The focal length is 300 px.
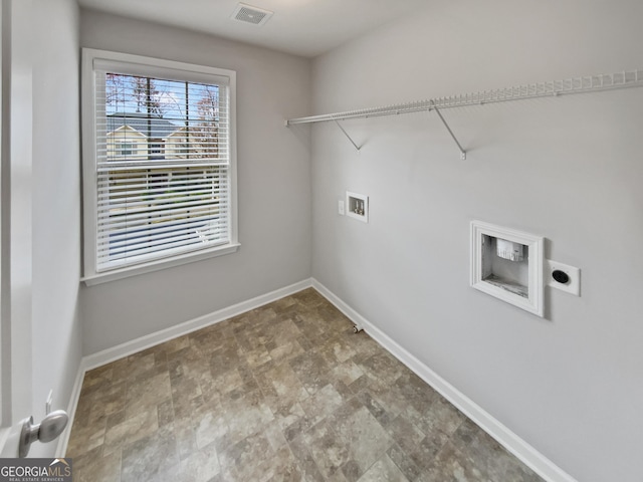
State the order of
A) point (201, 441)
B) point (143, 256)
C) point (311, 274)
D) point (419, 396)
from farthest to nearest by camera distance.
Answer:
point (311, 274)
point (143, 256)
point (419, 396)
point (201, 441)

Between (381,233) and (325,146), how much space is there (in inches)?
44.1

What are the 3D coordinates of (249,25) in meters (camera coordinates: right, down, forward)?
(-0.54, -1.61, 2.25)

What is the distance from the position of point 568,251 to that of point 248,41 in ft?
8.98

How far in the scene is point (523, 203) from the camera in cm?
148

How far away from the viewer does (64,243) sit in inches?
65.6

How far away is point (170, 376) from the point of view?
218 centimetres

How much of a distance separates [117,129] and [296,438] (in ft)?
7.82

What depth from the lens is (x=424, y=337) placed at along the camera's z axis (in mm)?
2129

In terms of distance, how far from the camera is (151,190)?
2367 millimetres

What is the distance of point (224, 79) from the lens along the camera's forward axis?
255 centimetres

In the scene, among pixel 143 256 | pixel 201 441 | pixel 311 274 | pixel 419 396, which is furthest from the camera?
pixel 311 274

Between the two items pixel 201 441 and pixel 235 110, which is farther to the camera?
pixel 235 110

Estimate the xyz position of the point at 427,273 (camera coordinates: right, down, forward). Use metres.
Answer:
(0.72, 0.22, 2.05)

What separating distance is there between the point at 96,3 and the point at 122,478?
2.77m

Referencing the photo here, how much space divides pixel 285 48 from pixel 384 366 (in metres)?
2.82

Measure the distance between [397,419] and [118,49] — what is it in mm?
3059

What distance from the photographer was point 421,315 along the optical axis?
2139 mm

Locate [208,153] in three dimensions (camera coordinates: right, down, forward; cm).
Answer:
(-97, -75, 260)

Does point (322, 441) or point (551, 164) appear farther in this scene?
point (322, 441)

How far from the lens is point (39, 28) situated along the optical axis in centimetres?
123

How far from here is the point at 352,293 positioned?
287 cm

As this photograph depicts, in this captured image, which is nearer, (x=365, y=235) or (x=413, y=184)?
(x=413, y=184)
